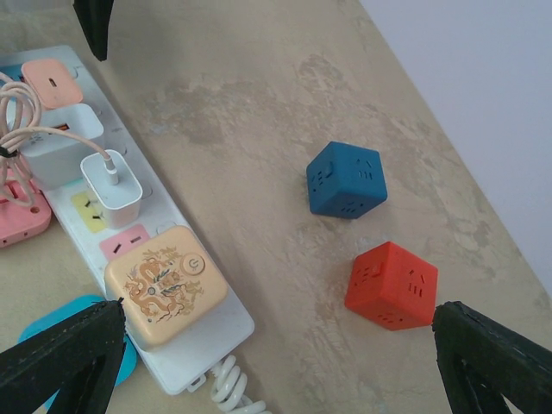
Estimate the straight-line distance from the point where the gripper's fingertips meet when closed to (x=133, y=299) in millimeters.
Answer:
120

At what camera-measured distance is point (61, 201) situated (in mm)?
241

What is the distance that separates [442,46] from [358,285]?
40.2cm

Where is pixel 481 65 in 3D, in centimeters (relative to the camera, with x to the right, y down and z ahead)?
(28.8, -19.5, 46.7)

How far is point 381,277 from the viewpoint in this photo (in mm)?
300

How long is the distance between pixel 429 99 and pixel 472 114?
2.90 inches

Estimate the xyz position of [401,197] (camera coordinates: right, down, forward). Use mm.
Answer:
(161, -9, 434)

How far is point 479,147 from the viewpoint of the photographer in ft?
1.64

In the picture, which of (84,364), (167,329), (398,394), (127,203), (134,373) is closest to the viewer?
(84,364)

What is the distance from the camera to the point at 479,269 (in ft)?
1.44

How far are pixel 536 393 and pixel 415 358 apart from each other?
327 mm

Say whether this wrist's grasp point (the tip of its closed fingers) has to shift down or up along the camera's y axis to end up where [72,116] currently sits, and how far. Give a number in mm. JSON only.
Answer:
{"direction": "up", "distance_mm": 92}

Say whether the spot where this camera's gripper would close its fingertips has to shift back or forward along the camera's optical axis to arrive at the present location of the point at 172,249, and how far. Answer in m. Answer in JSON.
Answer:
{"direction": "forward", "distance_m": 0.106}

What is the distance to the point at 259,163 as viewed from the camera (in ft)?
1.21

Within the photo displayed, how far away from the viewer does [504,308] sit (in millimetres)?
427

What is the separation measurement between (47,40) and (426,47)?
0.51m

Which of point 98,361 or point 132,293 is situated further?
point 132,293

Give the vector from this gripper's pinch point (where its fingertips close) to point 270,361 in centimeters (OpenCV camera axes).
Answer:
(-0.6, 10.0, 19.1)

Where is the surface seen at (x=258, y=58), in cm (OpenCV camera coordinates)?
(-2.3, -19.0, 43.5)

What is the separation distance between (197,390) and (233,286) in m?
0.09

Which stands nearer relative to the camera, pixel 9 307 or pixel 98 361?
pixel 98 361

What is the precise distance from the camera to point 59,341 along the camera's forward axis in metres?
0.07

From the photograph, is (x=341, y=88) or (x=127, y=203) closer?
(x=127, y=203)

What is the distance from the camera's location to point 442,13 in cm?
49.1

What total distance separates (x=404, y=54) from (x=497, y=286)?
1.270ft

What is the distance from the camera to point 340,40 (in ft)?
1.72

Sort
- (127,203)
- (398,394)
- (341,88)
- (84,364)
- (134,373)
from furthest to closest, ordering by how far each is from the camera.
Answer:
(341,88)
(398,394)
(134,373)
(127,203)
(84,364)
